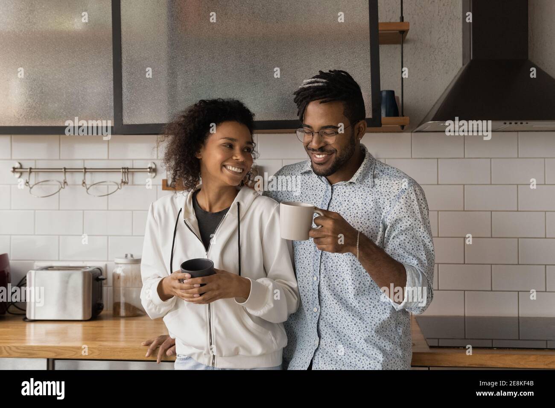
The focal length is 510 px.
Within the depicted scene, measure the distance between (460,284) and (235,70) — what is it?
137 centimetres

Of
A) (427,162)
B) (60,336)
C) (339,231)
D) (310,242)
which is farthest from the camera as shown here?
(427,162)

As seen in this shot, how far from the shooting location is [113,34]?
2.10 m

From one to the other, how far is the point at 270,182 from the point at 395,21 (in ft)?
3.58

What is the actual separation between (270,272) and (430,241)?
46 centimetres

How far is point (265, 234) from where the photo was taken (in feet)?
4.90

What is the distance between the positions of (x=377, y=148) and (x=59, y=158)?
58.8 inches

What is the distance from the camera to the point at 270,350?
57.4 inches

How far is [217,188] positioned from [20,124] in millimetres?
1202

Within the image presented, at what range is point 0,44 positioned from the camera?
7.29ft

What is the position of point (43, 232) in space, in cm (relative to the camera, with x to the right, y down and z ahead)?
(-112, 14, 244)

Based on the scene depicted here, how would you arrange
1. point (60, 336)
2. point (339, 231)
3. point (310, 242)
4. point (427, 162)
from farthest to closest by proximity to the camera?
1. point (427, 162)
2. point (60, 336)
3. point (310, 242)
4. point (339, 231)

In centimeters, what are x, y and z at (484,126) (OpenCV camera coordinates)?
(83, -31, 203)

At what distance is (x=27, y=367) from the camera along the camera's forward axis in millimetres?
1803

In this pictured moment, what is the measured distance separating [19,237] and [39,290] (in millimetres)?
428

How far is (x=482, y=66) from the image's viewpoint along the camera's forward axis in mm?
2049

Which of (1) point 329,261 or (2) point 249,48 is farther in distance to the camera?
(2) point 249,48

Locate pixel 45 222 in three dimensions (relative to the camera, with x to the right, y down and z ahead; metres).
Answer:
(-1.11, 0.09, 2.44)

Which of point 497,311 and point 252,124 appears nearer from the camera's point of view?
point 252,124

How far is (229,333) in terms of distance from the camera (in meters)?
1.44

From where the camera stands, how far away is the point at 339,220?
1.28 m

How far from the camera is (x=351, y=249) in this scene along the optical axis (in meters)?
1.28

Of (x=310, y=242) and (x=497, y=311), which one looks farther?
(x=497, y=311)
